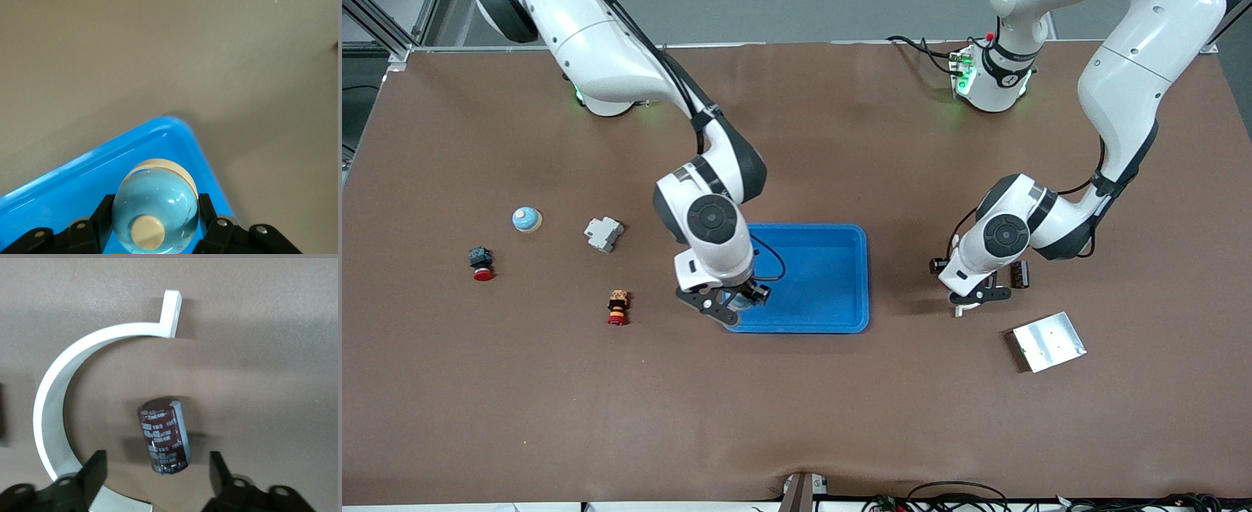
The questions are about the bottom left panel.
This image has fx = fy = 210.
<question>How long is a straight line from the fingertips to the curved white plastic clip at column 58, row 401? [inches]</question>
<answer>Approximately 3.6 in.</answer>
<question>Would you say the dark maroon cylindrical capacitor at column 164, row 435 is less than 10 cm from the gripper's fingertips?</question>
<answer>Yes.</answer>
